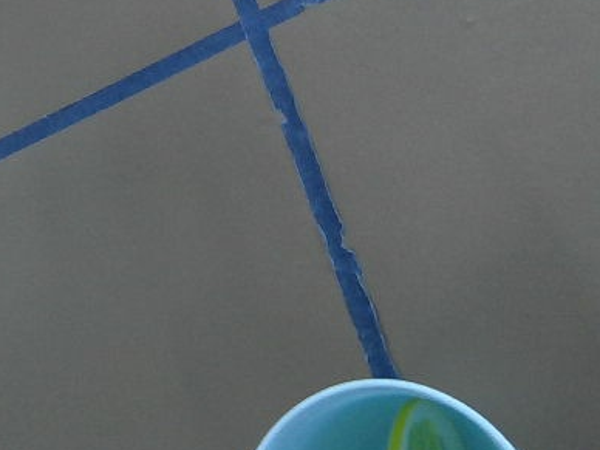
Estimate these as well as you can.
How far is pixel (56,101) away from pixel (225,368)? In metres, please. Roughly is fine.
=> 0.15 metres
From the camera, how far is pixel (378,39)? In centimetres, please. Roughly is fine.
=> 29 centimetres
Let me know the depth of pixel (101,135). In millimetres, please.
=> 316 millimetres
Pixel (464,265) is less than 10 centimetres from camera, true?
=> no
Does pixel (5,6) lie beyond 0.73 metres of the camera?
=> no
